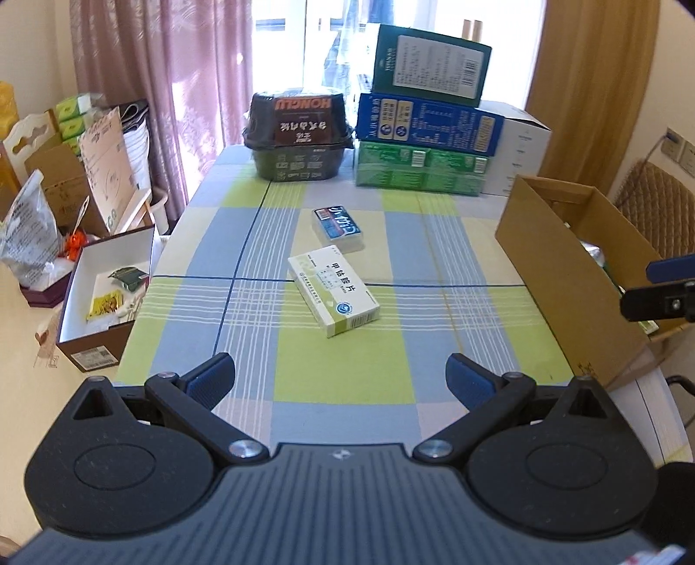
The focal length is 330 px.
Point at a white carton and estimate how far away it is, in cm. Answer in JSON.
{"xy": [336, 295], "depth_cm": 38.7}
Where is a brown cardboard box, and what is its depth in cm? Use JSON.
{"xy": [575, 295], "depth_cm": 33.8}
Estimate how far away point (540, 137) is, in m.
0.54
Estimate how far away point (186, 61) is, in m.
1.15
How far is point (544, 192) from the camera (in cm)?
46.7
